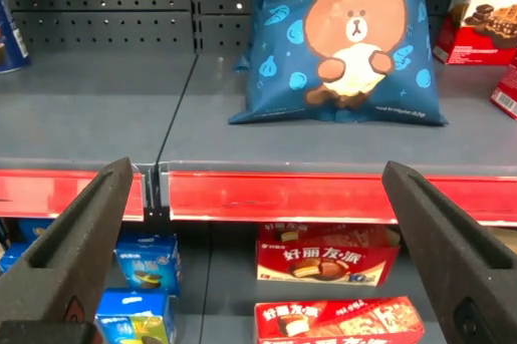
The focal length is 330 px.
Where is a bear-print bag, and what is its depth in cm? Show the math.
Location: (339, 54)
Opposite edges: (248, 60), (431, 62)
Apparent span = sqrt((431 - 248)^2 + (62 - 60)^2) = 183 px
Real span: about 17.1 cm
Depth = focal length * real span / apparent span = 330 * 17.1 / 183 = 30.8 cm
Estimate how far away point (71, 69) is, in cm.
45.9
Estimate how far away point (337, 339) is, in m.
0.480
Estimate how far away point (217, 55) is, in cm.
50.9
